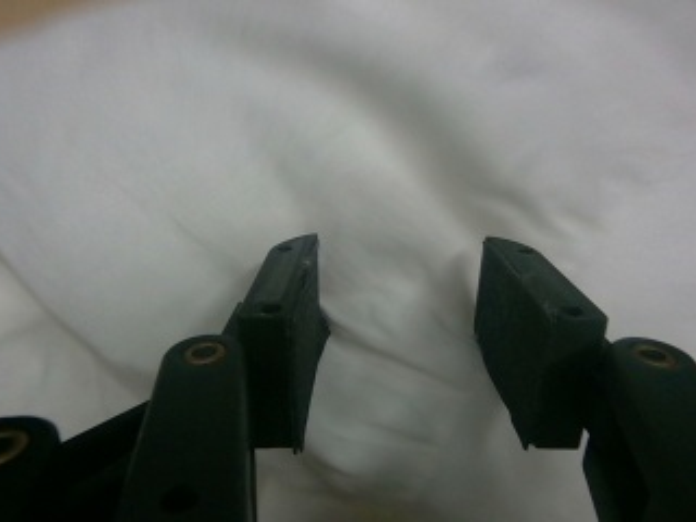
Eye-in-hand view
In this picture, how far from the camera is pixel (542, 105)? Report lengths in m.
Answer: 0.197 m.
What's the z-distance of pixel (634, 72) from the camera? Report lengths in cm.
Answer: 21.0 cm.
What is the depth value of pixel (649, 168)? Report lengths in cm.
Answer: 18.1 cm.
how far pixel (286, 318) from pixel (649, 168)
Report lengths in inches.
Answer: 6.7 in.
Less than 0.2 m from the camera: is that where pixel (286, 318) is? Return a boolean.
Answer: True
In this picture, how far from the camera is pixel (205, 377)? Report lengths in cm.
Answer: 6.7 cm.
